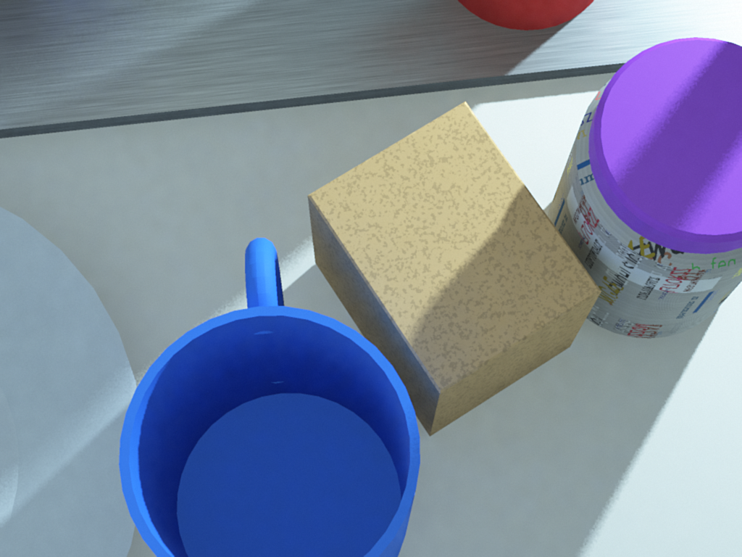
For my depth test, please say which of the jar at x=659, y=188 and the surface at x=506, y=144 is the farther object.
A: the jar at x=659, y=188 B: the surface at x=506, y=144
B
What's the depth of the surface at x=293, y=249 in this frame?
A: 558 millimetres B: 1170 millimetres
A
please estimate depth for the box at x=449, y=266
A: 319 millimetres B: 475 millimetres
B
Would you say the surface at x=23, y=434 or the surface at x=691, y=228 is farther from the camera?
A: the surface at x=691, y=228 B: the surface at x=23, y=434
B
